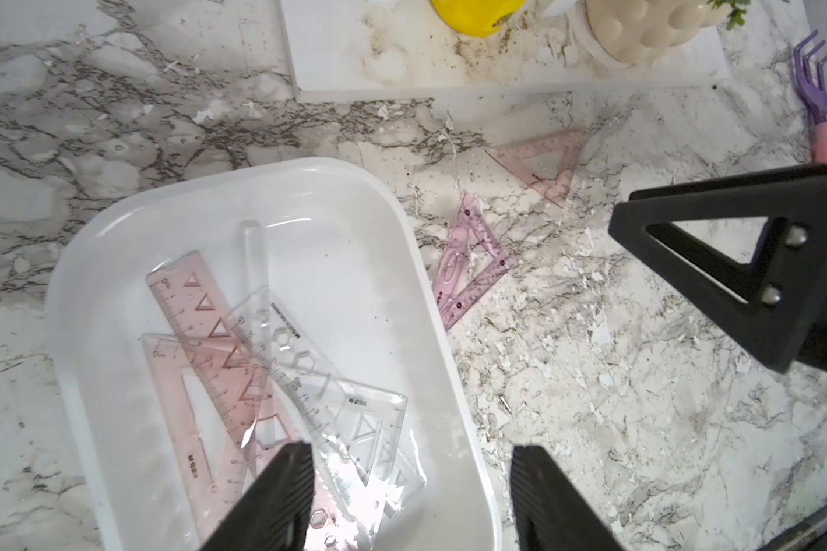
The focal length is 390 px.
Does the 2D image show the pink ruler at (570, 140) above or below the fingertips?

Above.

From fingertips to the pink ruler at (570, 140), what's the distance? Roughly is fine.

About 33cm.

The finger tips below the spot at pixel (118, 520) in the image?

No.

